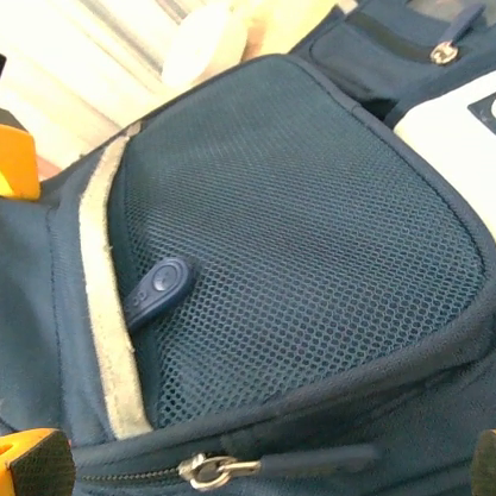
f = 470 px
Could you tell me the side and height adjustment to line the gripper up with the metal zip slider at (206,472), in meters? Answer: left: 0.016, then down: 0.020
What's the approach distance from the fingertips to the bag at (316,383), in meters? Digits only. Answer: 0.020
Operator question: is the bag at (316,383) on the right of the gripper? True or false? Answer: true
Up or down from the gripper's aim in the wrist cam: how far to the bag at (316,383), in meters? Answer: up: 0.001
